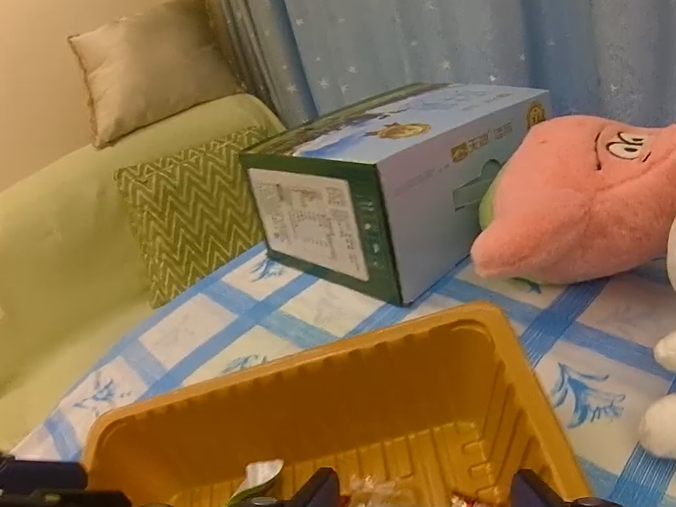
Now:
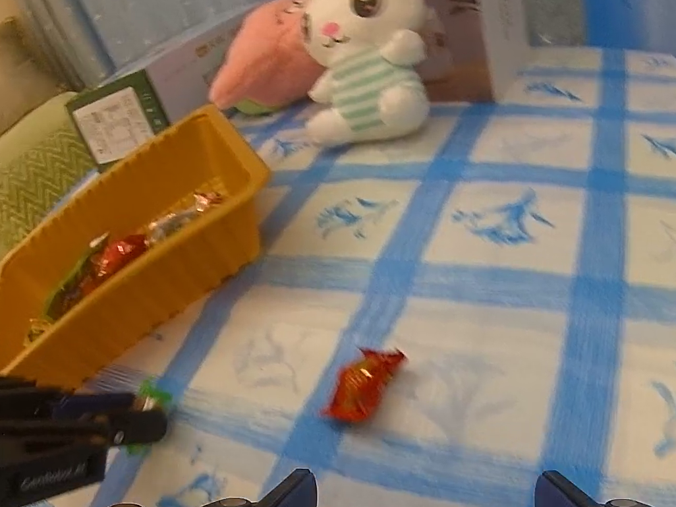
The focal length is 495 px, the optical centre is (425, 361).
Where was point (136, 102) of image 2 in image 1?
[348, 204]
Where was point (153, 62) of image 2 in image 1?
[389, 156]
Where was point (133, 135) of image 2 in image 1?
[332, 244]
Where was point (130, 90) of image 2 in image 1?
[343, 185]
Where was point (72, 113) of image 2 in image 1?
[247, 170]
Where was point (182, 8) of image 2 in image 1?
[405, 47]
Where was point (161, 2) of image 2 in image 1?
[379, 31]
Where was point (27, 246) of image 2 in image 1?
[142, 419]
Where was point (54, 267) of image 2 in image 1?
[181, 459]
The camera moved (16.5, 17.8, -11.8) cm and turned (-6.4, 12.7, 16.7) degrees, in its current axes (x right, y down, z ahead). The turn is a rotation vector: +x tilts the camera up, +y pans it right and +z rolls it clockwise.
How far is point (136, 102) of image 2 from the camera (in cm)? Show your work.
Same point in image 1: (348, 204)
Lens distortion: too large to triangulate
Depth by eye ≈ 45.1 cm
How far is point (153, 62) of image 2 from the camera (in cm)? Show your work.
Same point in image 1: (389, 156)
Lens distortion: too large to triangulate
Depth by eye ≈ 42.0 cm
